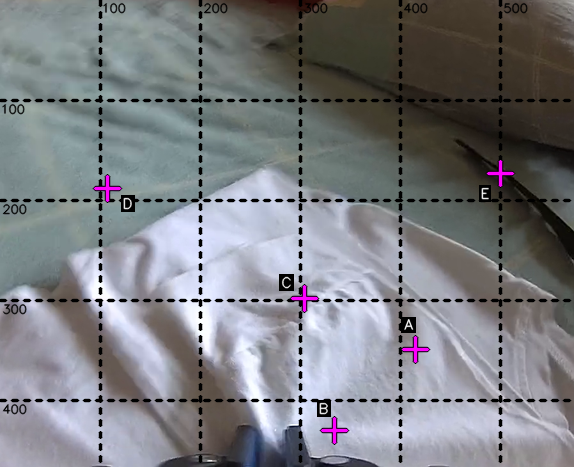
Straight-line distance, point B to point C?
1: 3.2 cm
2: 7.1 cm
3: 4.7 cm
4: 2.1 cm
2
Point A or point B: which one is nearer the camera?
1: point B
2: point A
1
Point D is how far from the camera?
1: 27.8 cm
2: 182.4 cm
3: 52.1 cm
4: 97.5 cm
1
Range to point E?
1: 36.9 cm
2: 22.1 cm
1
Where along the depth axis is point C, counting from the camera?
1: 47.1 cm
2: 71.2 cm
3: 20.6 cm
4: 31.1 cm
3
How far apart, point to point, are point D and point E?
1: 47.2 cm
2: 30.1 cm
2
